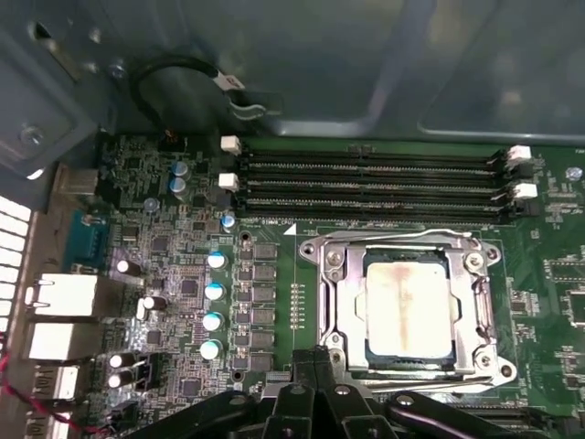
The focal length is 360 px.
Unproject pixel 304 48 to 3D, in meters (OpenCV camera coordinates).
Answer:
(0.006, -0.069, 0.141)

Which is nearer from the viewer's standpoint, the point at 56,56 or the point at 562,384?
the point at 56,56

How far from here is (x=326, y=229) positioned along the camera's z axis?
0.610 feet

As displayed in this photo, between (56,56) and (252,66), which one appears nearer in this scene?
(56,56)

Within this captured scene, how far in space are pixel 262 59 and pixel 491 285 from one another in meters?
0.153

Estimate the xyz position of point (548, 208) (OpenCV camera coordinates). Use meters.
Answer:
(0.138, -0.008, 0.192)

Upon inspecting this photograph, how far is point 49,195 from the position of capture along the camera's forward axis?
0.157m

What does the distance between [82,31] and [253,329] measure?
0.138 m

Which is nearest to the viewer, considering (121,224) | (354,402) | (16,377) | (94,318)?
(354,402)

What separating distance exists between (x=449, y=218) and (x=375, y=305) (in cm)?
6.2

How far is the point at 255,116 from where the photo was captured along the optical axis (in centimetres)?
18.4

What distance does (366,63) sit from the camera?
0.486 ft

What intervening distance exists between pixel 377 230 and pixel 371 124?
0.056 m

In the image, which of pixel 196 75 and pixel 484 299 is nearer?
pixel 196 75

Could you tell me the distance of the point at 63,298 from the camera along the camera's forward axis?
0.478 feet

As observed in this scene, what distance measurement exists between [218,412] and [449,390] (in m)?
0.117

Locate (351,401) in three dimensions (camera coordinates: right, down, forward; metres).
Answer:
(0.018, 0.052, 0.104)

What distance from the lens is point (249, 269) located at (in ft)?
0.588

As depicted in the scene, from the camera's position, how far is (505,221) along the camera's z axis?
0.189 m

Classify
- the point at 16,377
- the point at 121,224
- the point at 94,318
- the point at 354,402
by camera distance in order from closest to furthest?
the point at 354,402
the point at 16,377
the point at 94,318
the point at 121,224

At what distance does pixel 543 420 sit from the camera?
6.13 inches

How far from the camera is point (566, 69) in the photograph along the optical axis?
0.146m

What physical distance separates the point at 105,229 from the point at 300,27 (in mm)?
132
